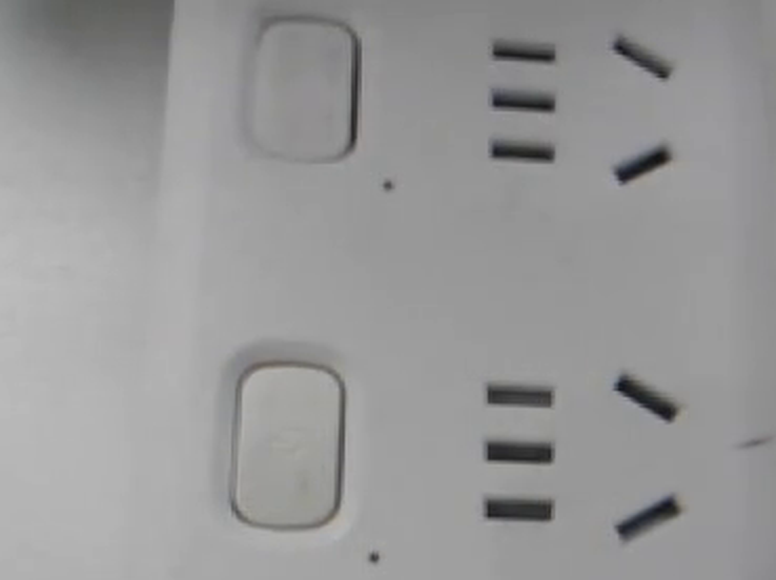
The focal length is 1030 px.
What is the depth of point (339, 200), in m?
0.116
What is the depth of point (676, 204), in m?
0.119
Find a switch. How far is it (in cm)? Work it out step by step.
Location: (289, 427)
Edge pixels: (284, 528), (293, 365)
Size in pixels = √((293 - 284)² + (528 - 365)²) = 163 px
Actual size ≈ 1.8 cm
Depth = focal length × actual size / size in pixels = 1030 × 1.8 / 163 = 11.4 cm
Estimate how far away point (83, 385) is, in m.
0.135
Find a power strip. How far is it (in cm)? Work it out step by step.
Location: (457, 482)
Edge pixels: (146, 375), (764, 375)
Size in pixels = 764 - 146 = 618 px
Actual size ≈ 6.8 cm
Depth = focal length × actual size / size in pixels = 1030 × 6.8 / 618 = 11.3 cm
